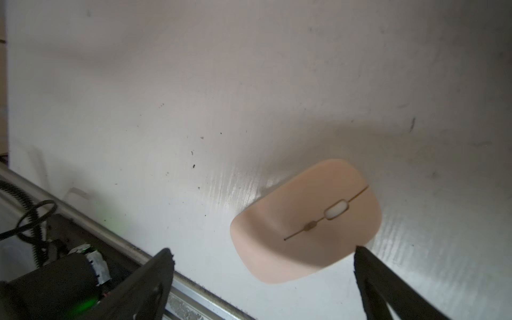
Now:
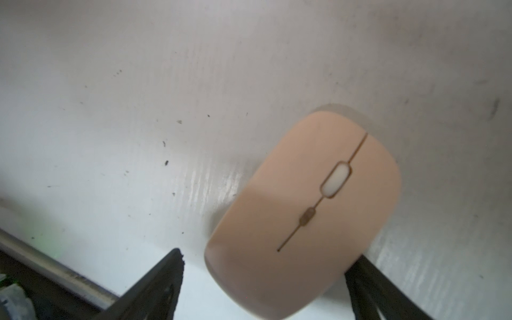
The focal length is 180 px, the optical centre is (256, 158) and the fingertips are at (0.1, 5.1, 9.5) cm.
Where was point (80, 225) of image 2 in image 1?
[136, 211]
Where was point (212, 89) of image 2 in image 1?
[224, 114]
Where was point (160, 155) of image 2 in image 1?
[189, 161]
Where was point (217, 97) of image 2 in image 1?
[227, 120]
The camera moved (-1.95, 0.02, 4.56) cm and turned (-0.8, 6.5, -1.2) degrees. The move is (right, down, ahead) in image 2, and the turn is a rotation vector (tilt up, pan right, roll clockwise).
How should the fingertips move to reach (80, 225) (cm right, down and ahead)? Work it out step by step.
In image 1: (136, 211)
Lens distortion: small
Without the rotation = (136, 211) rotated by (0.8, -6.5, 1.2) degrees = (103, 210)
Shift in x = 103 - 80 = 23 px
Pixels from centre = 103 - 256 = -153 px
Depth = (focal length · move right - pixels from centre · move ahead) / shift = (180 · (-1.95) - (-153) · 4.56) / 23 = (-351 - (-697.68)) / 23 = 346.68 / 23 = 15.1 cm
Right of the camera ≈ -14.8 cm
Down from the camera ≈ 5.3 cm
Offset = (right, down, depth) - fingertips = (-14.8, 5.3, 15.1) - (0.1, 5.1, 9.5) = (-14.9, 0.2, 5.6) cm
Would the fingertips close on that exact spot? no
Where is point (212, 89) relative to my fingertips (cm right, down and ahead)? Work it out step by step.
In image 1: (224, 114)
Lens distortion: small
Without the rotation = (224, 114) rotated by (0.8, -6.5, 1.2) degrees = (203, 109)
Shift in y = 109 - 89 = 20 px
Pixels from centre = 109 - 158 = -49 px
Depth = (focal length · move down - pixels from centre · move ahead) / shift = (180 · 0.02 - (-49) · 4.56) / 20 = (3.6 - (-223.44)) / 20 = 227.04 / 20 = 11.4 cm
Right of the camera ≈ -2.7 cm
Down from the camera ≈ -4.1 cm
Offset = (right, down, depth) - fingertips = (-2.7, -4.1, 11.4) - (0.1, 5.1, 9.5) = (-2.8, -9.2, 1.9) cm
Would the fingertips close on that exact spot? no
